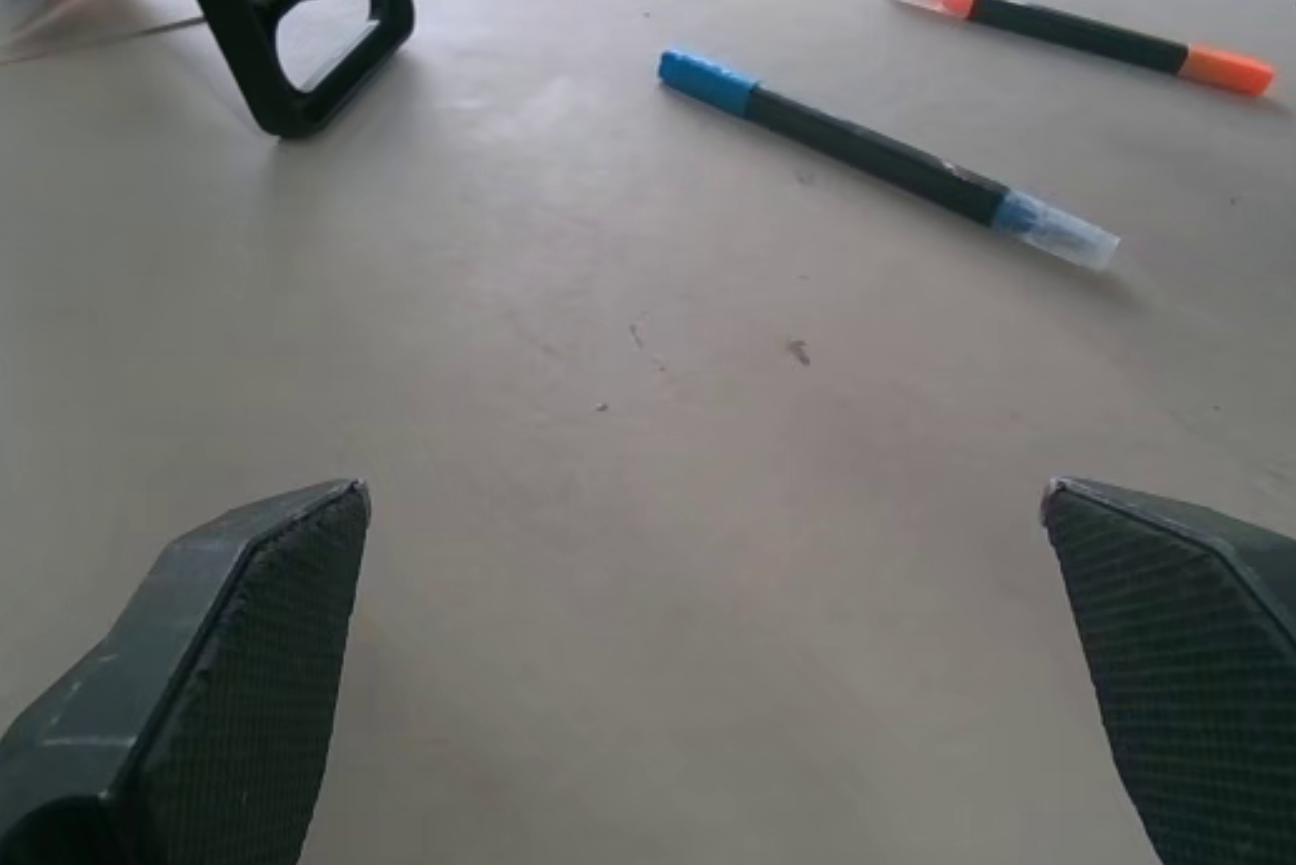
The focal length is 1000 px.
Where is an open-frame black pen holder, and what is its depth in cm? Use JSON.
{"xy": [244, 13], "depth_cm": 24.4}
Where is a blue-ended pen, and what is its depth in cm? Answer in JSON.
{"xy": [968, 194], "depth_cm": 27.1}
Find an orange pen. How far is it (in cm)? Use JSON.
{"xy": [1201, 63], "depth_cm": 34.1}
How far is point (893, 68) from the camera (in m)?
0.331
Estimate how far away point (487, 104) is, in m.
0.294
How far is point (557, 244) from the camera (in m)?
0.251
